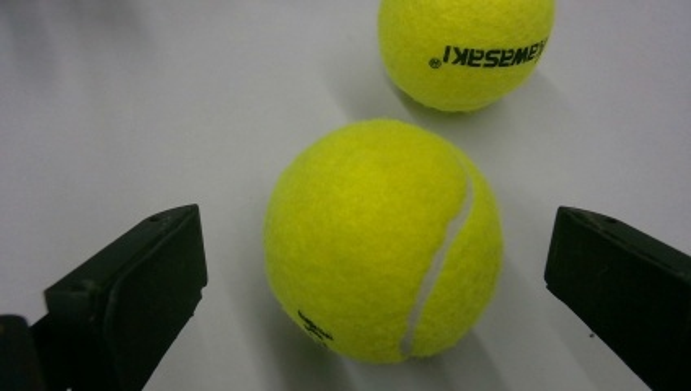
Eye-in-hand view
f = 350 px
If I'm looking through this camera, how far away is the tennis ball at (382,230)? Looks like 2.9 in.
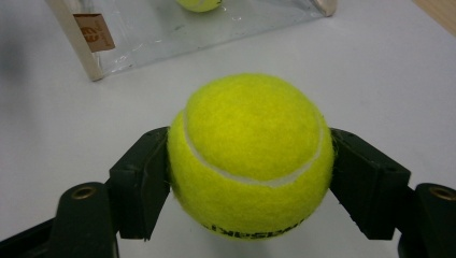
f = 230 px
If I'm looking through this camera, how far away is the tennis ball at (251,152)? Looks like 2.2 in.
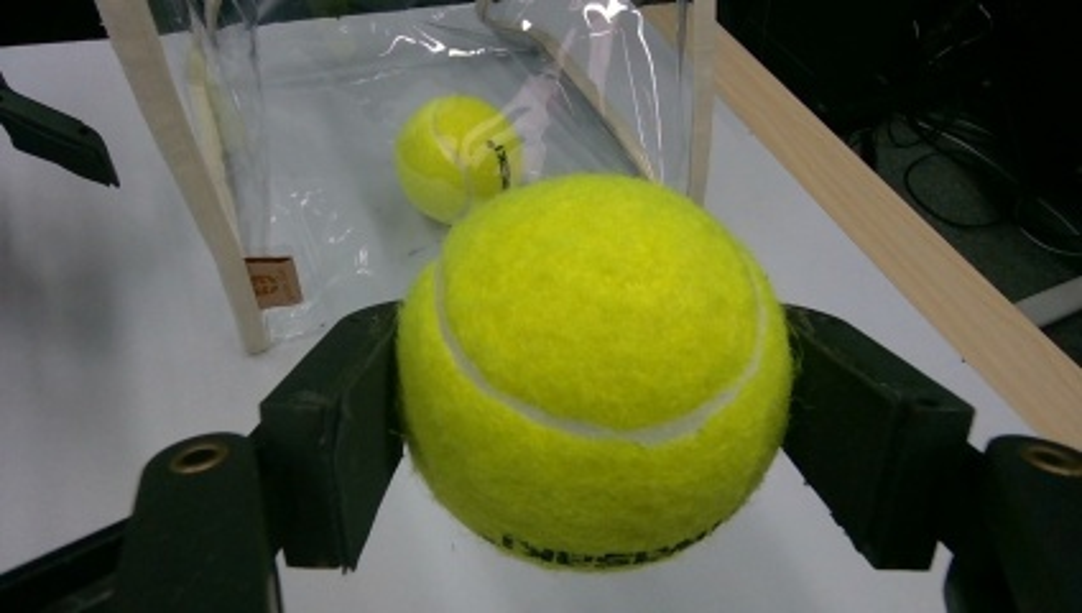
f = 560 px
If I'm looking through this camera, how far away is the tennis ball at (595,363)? Looks like 2.2 in.
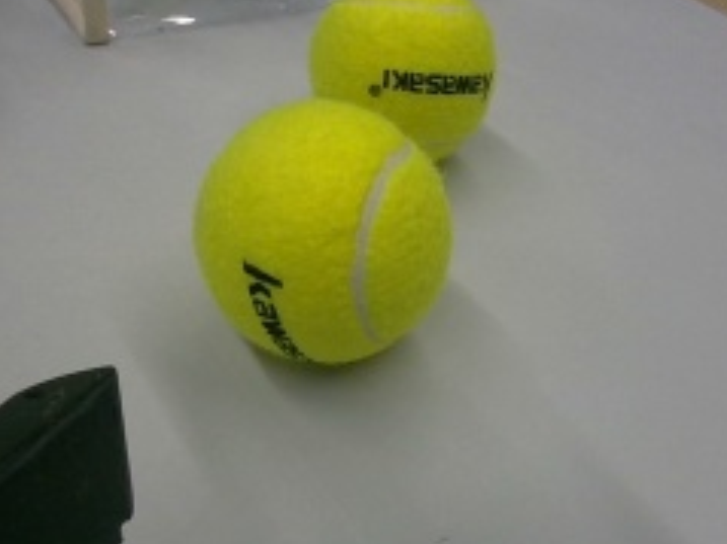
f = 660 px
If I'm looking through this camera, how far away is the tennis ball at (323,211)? Looks like 5.6 in.
